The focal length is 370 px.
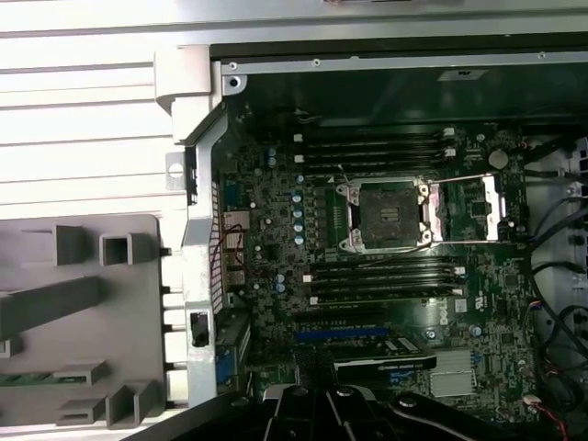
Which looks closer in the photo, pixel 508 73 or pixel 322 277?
pixel 508 73

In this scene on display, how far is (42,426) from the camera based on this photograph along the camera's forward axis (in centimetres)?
36.7

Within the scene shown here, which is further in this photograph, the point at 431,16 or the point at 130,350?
the point at 431,16

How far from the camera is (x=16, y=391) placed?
36.6 cm

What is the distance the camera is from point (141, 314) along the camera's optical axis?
37.2 cm

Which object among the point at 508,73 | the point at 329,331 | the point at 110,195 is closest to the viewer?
the point at 508,73

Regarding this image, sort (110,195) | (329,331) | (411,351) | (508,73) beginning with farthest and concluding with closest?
(110,195)
(329,331)
(411,351)
(508,73)

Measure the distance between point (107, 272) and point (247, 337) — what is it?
0.17m

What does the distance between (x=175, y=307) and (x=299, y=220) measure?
15.7cm

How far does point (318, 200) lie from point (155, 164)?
17.5cm

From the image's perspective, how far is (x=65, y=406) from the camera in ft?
1.16

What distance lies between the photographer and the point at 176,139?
0.22 meters

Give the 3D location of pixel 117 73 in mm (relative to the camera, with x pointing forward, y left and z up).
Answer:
(385, 186, 160)

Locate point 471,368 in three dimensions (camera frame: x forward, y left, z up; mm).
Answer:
(360, -179, -144)

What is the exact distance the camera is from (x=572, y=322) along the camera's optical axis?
0.38 metres

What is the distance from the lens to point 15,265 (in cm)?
37.0

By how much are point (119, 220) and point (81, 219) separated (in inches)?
1.61

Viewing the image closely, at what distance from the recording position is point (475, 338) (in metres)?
0.36

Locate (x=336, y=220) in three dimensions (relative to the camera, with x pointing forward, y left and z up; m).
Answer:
(0.362, -0.044, 0.004)

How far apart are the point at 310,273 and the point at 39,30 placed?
0.39 m

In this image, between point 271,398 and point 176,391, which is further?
point 176,391

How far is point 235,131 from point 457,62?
16.2cm

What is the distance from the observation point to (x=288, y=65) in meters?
0.21
